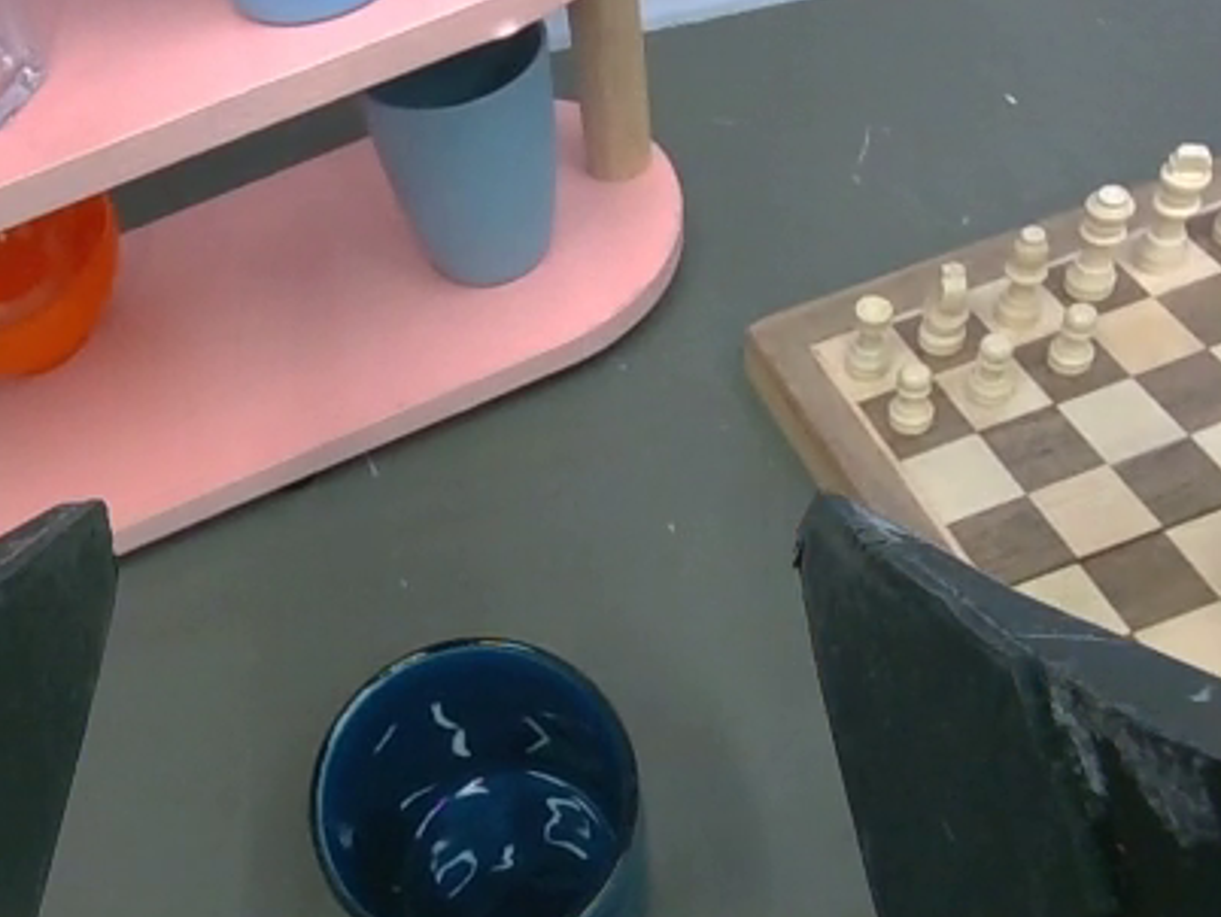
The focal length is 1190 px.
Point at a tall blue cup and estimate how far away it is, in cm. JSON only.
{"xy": [466, 129], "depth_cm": 43.9}
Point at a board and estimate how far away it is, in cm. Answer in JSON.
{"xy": [1195, 493], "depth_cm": 39.1}
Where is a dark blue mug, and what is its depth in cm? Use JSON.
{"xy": [478, 815], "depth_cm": 37.9}
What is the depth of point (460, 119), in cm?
43.6
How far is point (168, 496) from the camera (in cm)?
47.7
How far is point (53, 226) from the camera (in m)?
0.522
